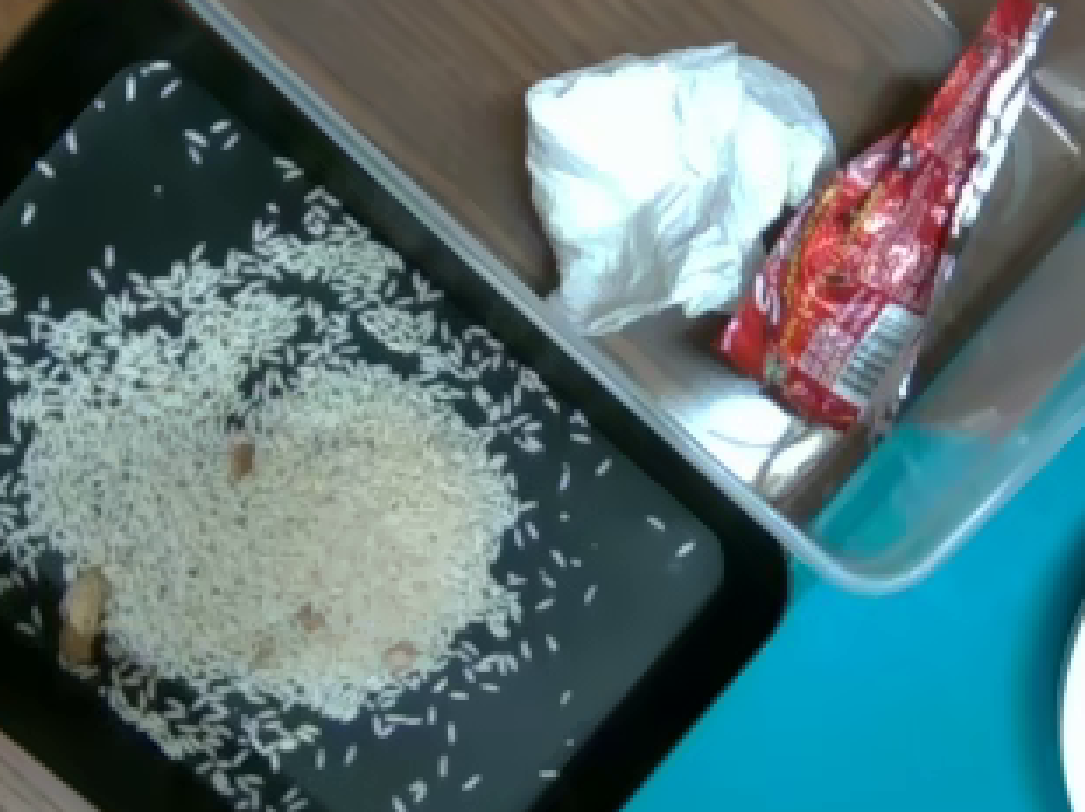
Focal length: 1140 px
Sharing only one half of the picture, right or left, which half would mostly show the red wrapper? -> right
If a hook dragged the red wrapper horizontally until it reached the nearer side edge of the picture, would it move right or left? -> right
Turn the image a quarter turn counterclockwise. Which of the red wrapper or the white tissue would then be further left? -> the white tissue
